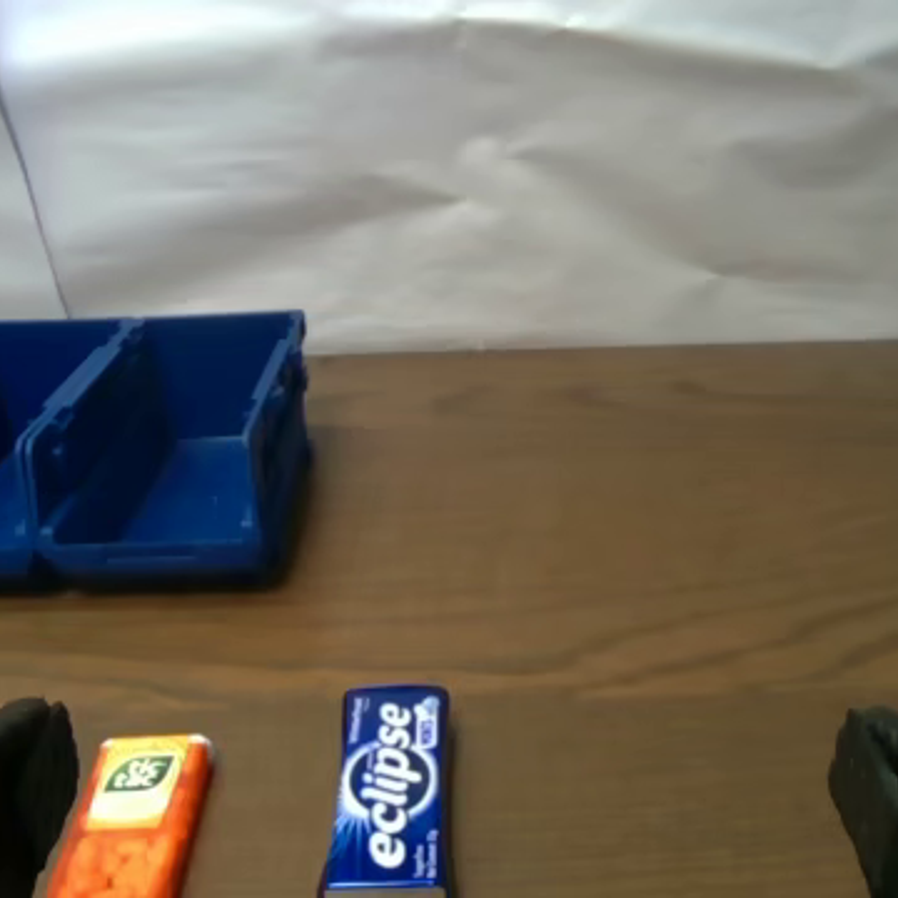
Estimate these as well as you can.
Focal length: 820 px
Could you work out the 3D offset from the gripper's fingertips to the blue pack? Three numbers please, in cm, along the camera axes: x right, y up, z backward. -2.4, -7.6, -16.2
